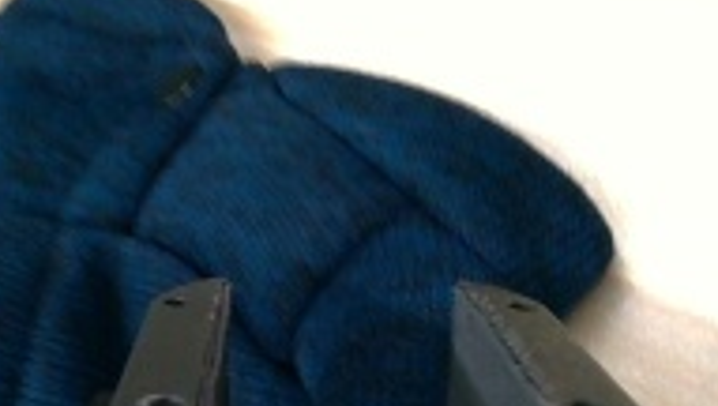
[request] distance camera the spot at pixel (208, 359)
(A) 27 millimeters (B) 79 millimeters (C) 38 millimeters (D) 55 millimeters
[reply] B
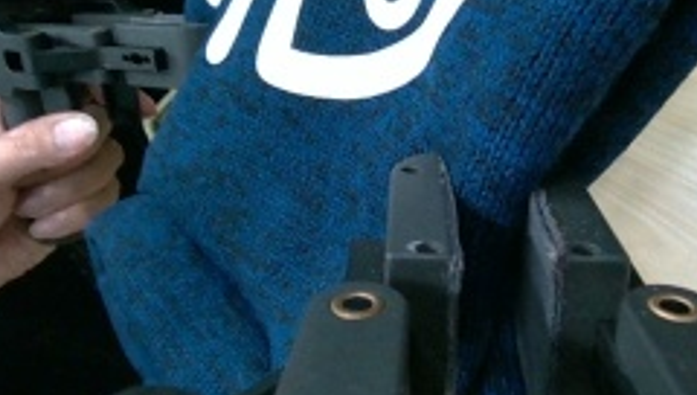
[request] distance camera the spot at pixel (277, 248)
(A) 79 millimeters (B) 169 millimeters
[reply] B
